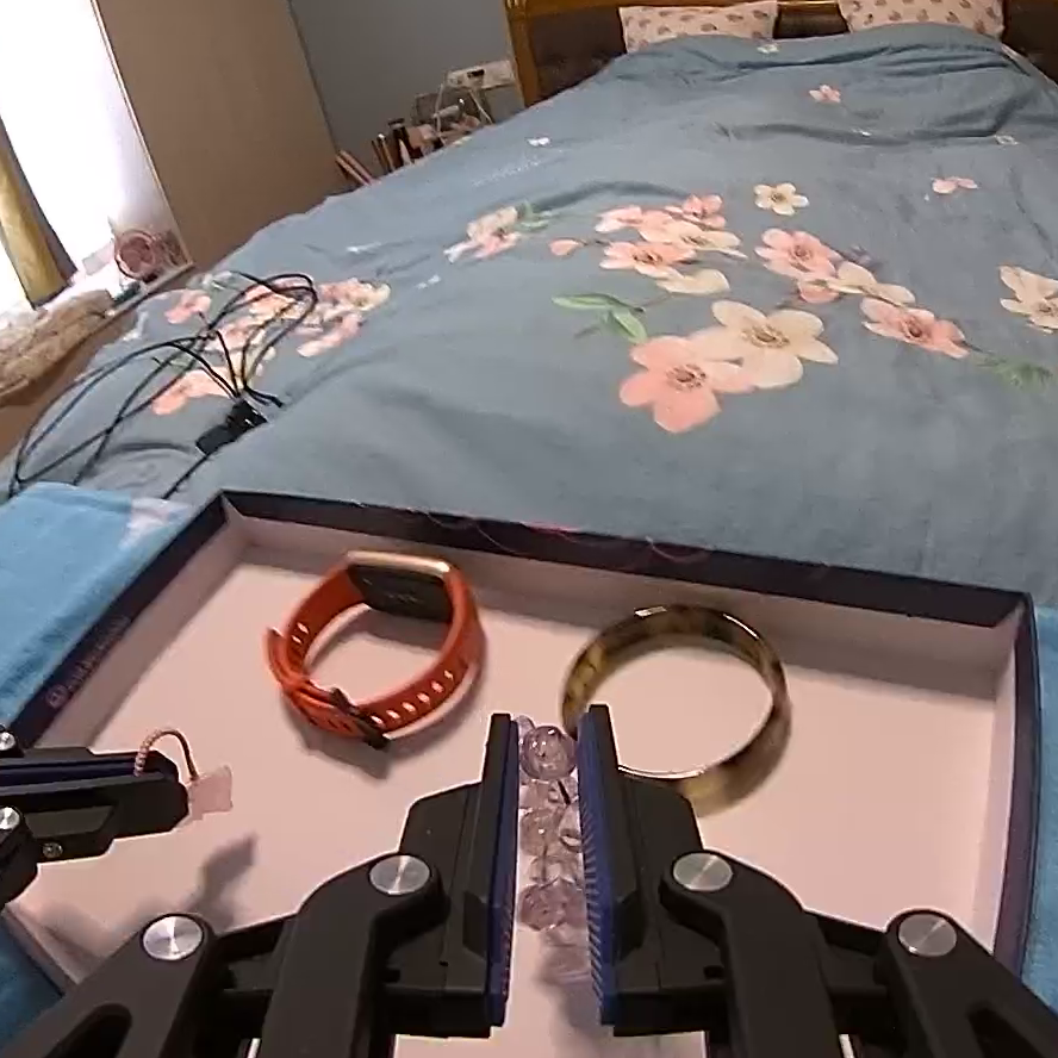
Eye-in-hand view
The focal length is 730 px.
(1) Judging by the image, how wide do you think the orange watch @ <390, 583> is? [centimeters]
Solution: It measures about 6.5 centimeters.
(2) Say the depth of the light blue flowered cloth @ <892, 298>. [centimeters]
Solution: Somewhere near 52.5 centimeters.
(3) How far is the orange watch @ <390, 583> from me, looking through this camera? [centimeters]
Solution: It's 23.7 centimeters away.
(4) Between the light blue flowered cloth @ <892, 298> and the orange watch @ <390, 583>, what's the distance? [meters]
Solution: About 0.494 meters.
